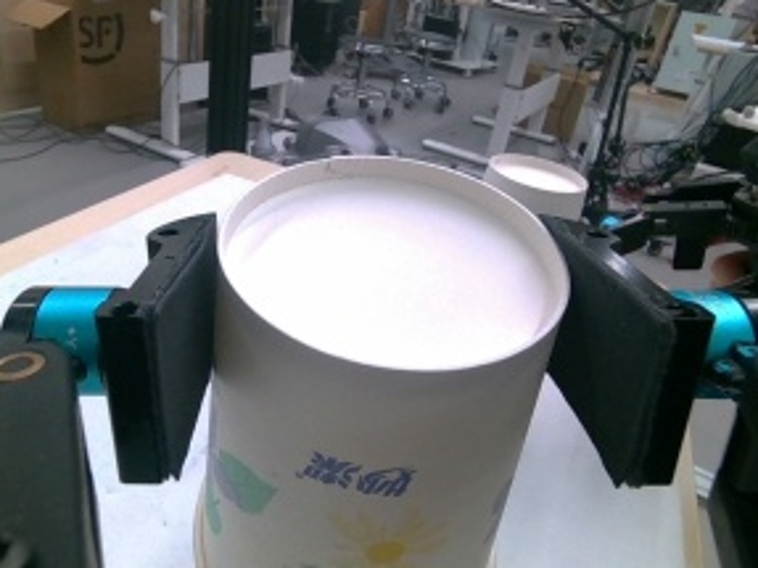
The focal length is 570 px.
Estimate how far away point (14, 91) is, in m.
2.515
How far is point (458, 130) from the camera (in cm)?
325.0
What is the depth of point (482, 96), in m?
4.012
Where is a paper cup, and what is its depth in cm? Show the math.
Location: (532, 178)
Opposite edges: (487, 171), (581, 198)
Size in the image = sqrt((581 - 487)^2 + (198 - 171)^2) = 98 px
Real size: about 4.9 cm
Depth = focal length * real size / size in the image = 570 * 4.9 / 98 = 28.5 cm
